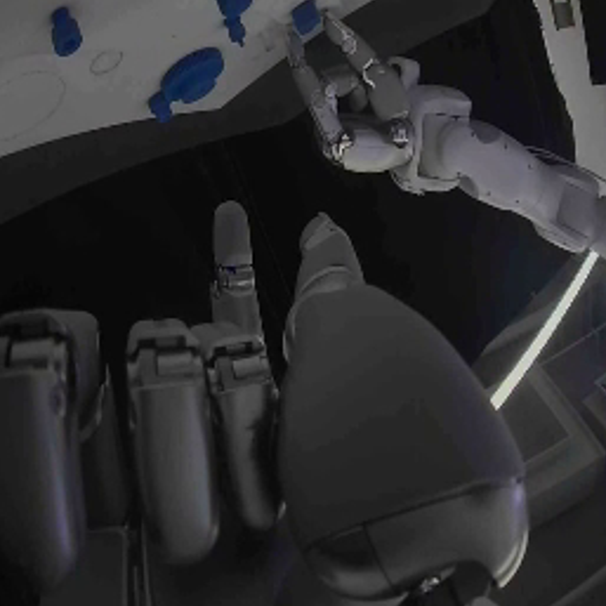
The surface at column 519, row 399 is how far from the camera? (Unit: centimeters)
213.8 cm
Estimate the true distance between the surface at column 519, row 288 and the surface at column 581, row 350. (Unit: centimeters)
136.9 cm
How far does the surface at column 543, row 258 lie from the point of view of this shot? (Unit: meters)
1.403 m
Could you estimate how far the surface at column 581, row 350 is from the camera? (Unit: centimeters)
198.6 cm
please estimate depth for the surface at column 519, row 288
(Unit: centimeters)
138.3 cm
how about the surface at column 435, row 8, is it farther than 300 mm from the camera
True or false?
True
